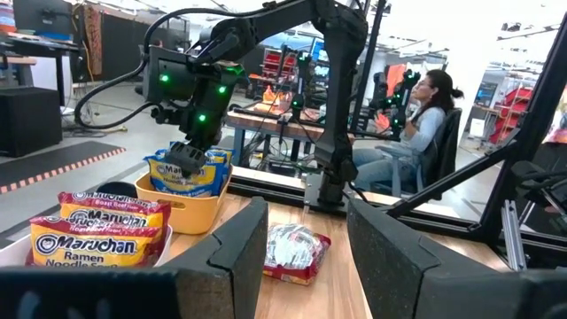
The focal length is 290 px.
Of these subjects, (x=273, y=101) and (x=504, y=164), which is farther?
(x=273, y=101)

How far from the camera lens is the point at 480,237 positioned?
645mm

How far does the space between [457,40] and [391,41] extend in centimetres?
101.9

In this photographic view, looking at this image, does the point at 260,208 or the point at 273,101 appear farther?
the point at 273,101

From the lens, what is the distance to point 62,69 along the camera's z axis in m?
3.71

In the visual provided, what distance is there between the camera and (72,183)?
2412 mm

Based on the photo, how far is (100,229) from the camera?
1.037 feet

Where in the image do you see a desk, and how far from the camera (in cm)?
(299, 131), 177.5 cm

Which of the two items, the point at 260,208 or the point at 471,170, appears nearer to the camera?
the point at 260,208

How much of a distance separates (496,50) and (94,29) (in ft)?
21.44

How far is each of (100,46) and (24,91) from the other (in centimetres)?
248.2

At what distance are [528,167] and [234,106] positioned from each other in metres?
1.69

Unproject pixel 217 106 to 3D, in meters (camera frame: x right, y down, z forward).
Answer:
(-0.107, -0.087, 0.452)

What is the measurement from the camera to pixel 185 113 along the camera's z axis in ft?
1.51

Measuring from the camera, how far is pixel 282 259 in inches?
16.94

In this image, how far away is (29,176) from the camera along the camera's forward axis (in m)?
2.42

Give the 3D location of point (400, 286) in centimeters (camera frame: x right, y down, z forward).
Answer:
(2.7, 3.0, 6.8)

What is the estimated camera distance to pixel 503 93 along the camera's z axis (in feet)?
15.37
